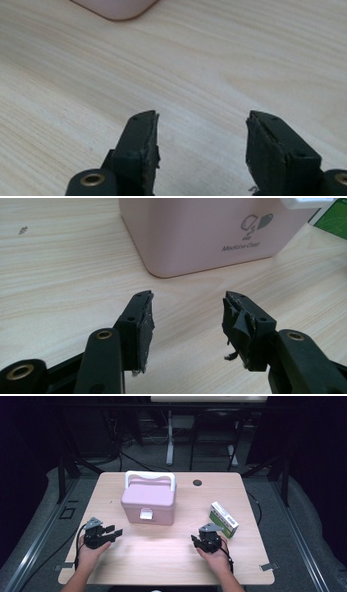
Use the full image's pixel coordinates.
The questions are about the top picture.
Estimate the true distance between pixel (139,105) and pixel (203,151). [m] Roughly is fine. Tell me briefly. A straight line from pixel (139,105) to pixel (203,151) would be 0.05 m long.
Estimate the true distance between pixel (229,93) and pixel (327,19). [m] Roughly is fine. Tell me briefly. A straight line from pixel (229,93) to pixel (327,19) would be 0.10 m long.
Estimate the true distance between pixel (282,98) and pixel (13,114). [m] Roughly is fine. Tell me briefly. A straight line from pixel (282,98) to pixel (13,114) would be 0.15 m long.
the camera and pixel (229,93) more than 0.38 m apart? No
